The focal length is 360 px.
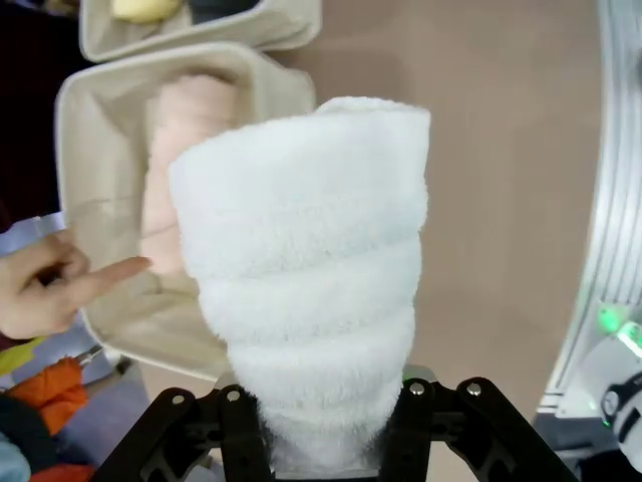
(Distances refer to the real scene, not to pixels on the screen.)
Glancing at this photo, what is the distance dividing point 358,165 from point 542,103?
333mm

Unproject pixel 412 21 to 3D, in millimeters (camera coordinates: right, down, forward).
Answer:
(91, -223, 306)

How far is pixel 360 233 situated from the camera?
0.084m

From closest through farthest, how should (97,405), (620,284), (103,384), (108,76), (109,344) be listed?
(108,76) → (109,344) → (620,284) → (103,384) → (97,405)

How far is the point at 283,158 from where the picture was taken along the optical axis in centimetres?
7.6

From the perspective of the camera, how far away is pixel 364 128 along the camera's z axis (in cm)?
7.9

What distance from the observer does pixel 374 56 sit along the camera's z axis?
0.325 meters

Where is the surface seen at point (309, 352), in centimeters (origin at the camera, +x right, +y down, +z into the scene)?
(-0.3, 2.7, 9.0)

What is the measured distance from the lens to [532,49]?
0.287 meters

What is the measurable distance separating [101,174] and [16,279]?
0.164m

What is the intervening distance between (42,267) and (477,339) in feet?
1.435

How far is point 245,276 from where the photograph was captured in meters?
0.085

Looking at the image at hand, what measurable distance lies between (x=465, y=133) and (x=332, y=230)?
0.303 meters

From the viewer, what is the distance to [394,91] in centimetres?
33.2

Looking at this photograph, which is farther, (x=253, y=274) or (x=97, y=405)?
(x=97, y=405)

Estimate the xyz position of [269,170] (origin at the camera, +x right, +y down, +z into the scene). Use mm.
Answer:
(-11, -16, 77)

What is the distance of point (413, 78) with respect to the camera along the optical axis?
324 mm

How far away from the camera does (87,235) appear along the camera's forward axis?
12.58 inches

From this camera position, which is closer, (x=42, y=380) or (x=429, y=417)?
(x=429, y=417)

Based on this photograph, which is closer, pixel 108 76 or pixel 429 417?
pixel 429 417

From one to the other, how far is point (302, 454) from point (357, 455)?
0.057 feet

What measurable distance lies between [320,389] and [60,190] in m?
0.328

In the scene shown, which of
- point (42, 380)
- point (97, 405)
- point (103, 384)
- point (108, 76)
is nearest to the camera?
point (108, 76)
